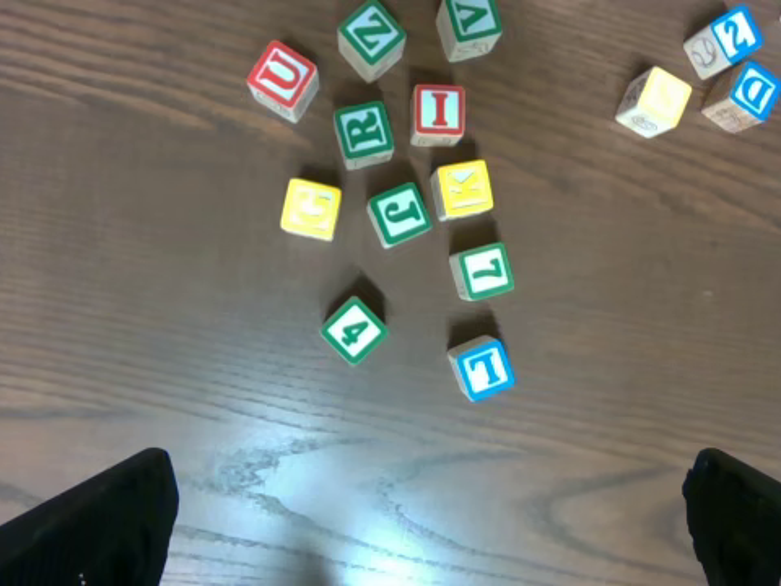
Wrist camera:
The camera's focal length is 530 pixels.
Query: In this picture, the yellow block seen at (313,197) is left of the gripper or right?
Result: Pretty sure it's left.
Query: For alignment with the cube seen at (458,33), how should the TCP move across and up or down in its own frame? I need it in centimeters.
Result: The sideways and vertical offset from the gripper's axis to the cube seen at (458,33) is 1.9 centimeters right and 7.3 centimeters up.
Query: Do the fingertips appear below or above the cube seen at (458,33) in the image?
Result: In the image, the fingertips are below the cube seen at (458,33).
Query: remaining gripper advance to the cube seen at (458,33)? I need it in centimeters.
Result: Something like 28.1 centimeters.
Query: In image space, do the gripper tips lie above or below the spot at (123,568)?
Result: The gripper tips appear above the spot at (123,568) in the picture.
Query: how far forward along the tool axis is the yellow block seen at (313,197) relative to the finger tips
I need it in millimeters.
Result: Roughly 230 millimeters ahead of the tips.
